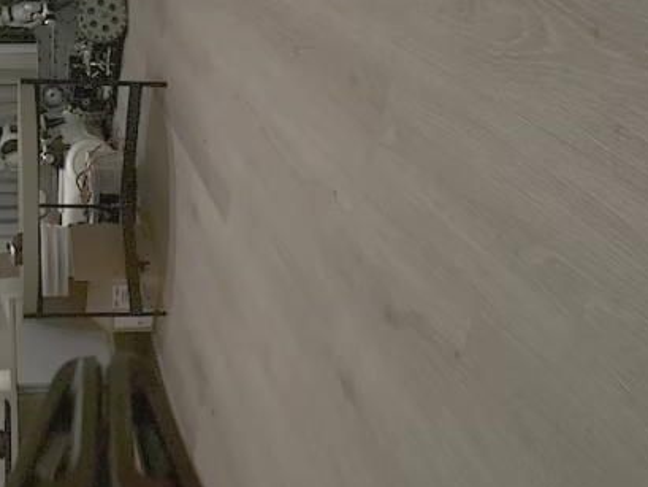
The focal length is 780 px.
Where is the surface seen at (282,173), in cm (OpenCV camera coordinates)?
(-7.4, -12.4, 146.8)

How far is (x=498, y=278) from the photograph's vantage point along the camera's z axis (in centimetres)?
88.1

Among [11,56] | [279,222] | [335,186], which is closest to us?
[335,186]

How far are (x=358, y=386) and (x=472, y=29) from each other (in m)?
0.523

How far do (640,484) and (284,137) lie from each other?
2.903 ft

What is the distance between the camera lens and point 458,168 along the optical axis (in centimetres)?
94.4

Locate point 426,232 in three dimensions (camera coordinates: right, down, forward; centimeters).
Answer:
(11.5, -1.2, 100.7)

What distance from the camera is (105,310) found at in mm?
2401

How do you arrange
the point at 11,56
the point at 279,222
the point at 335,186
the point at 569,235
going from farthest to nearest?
the point at 11,56 > the point at 279,222 > the point at 335,186 > the point at 569,235

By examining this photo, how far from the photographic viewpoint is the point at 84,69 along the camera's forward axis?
3.353m

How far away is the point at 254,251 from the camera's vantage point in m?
1.622

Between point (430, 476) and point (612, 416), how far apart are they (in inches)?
12.81

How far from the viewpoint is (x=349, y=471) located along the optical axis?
4.033 feet

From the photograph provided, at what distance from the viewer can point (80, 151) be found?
3149 mm

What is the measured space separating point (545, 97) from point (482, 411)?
33.1 cm

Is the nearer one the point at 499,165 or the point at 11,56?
the point at 499,165

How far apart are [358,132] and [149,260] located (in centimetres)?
161.6

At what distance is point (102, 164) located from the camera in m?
2.974

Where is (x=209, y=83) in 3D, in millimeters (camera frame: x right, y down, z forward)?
(-272, -389, 1940)

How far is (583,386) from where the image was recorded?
0.769 meters

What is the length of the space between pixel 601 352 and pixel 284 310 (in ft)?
2.600

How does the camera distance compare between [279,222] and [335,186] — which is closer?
[335,186]
